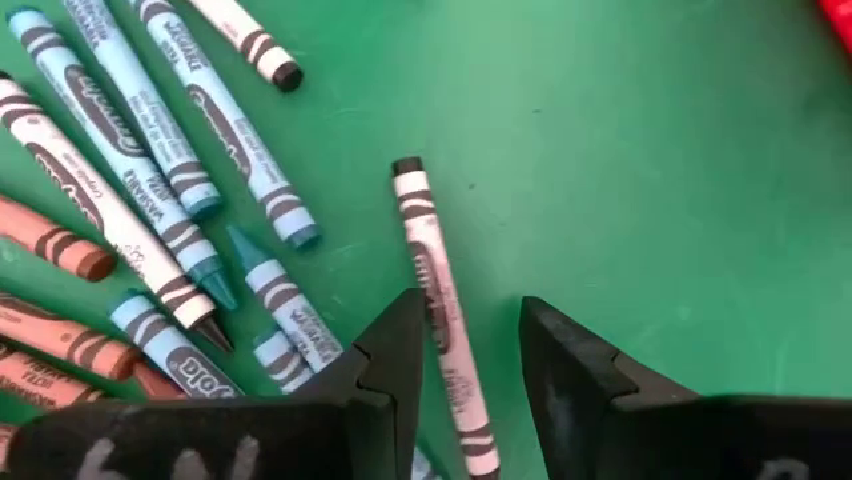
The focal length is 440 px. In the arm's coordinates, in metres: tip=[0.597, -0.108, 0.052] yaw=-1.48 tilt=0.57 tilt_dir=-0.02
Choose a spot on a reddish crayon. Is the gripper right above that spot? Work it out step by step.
Reddish crayon: pixel (437, 314)
Spot straight below the gripper: (470, 316)
Offset right in the image ≈ -0.009 m
Offset up in the image ≈ 0.001 m
Image right, in the arm's axes = (cos(yaw), sin(yaw)) = (cos(-1.48), sin(-1.48)) = (0.091, -0.996)
Image up, in the arm's axes = (-sin(yaw), cos(yaw)) = (0.996, 0.091)
Move = offset right * image right + offset up * image up = -0.009 * (0.091, -0.996) + 0.001 * (0.996, 0.091) = (0.000, 0.009) m
Goal = tip + move = (0.597, -0.108) + (0.000, 0.009) = (0.597, -0.099) m
Distance to move = sqrt(0.000^2 + 0.009^2) = 0.009 m
Lined up (within 0.02 m)? 0.009 < 0.02, so yes
